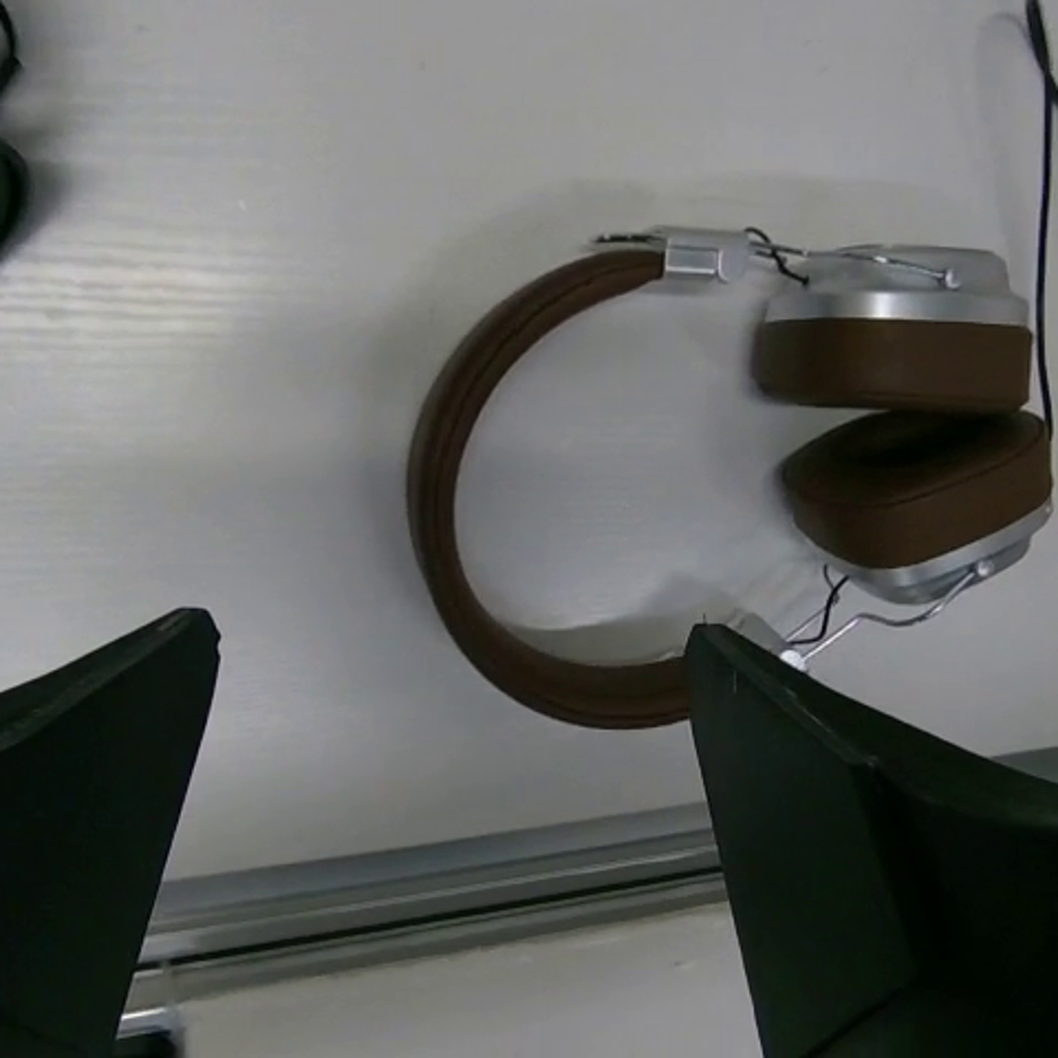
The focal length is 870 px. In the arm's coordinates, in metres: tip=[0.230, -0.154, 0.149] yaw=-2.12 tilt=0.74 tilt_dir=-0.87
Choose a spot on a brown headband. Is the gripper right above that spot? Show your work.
Brown headband: at (591, 695)
Spot straight below the gripper: (346, 512)
Error right in the image ~ 0.077 m
Error up in the image ~ -0.060 m
Image right, in the arm's axes = (cos(yaw), sin(yaw)) = (cos(-2.12), sin(-2.12)) = (-0.522, -0.853)
Image up, in the arm's axes = (-sin(yaw), cos(yaw)) = (0.853, -0.522)
Move = error right * image right + error up * image up = 0.077 * (-0.522, -0.853) + (-0.060) * (0.853, -0.522) = (-0.091, -0.034) m
Target = tip + move = (0.230, -0.154) + (-0.091, -0.034) = (0.139, -0.188) m
Length of the move = sqrt((-0.091)**2 + (-0.034)**2) = 0.097 m
Lined up (within 0.02 m)? 0.097 >= 0.02, so no
